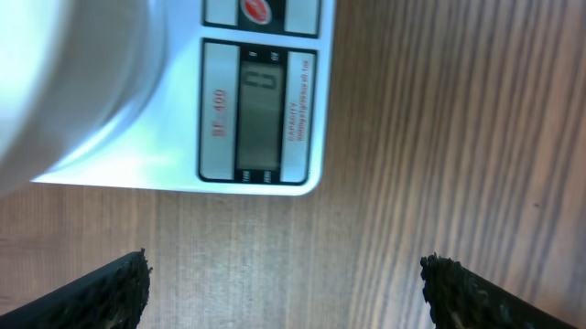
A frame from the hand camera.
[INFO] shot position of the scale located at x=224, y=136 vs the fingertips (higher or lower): Higher.
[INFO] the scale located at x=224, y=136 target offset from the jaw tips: 3.3 cm left / 2.1 cm up / 6.4 cm forward.
